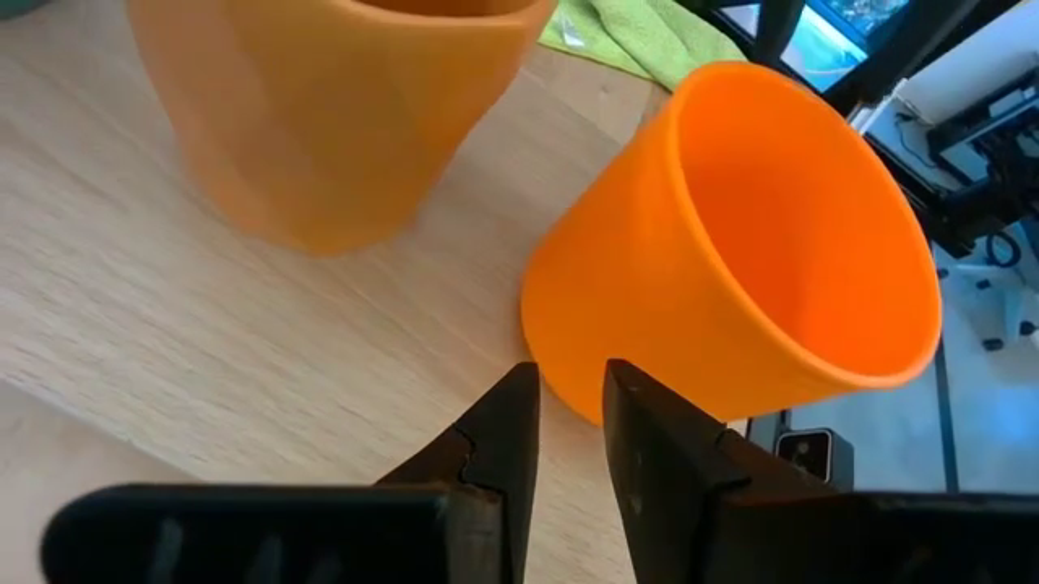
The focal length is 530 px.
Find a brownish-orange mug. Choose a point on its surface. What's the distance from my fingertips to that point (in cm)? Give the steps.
Where the fingertips would meet: at (572, 389), depth ≈ 11.0 cm
Brownish-orange mug: at (784, 208), depth ≈ 16.8 cm
Ahead = object depth - fingertip depth = 16.8 - 11.0 = 5.8 cm
Right of the fingertips ≈ 7.4 cm
Down from the fingertips ≈ -4.8 cm
Straight-line distance = sqrt(ahead^2 + right^2 + down^2) = sqrt(5.8^2 + 7.4^2 + (-4.8)^2) = 10.6 cm
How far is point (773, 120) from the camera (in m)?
0.153
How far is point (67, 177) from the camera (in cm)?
14.2
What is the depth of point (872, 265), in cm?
14.9
